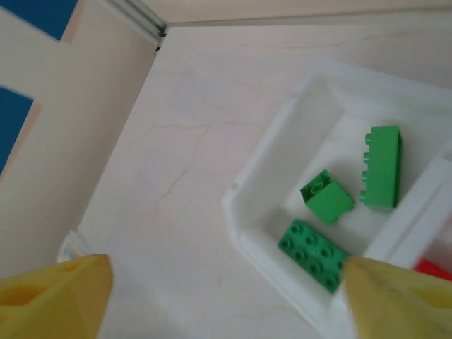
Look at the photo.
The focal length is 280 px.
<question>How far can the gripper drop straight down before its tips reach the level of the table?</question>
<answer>0.182 m</answer>
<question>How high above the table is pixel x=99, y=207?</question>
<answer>0.000 m</answer>
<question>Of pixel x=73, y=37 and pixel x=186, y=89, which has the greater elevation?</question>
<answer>Pixel x=73, y=37</answer>
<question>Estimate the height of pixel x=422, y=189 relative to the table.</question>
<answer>0.077 m</answer>
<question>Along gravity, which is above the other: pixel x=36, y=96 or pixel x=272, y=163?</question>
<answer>Pixel x=36, y=96</answer>
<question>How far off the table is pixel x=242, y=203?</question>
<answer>0.062 m</answer>
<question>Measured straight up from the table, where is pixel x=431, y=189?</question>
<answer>0.077 m</answer>
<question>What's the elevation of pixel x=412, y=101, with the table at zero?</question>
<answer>0.070 m</answer>
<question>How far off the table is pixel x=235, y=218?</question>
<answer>0.059 m</answer>
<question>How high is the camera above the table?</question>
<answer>0.263 m</answer>
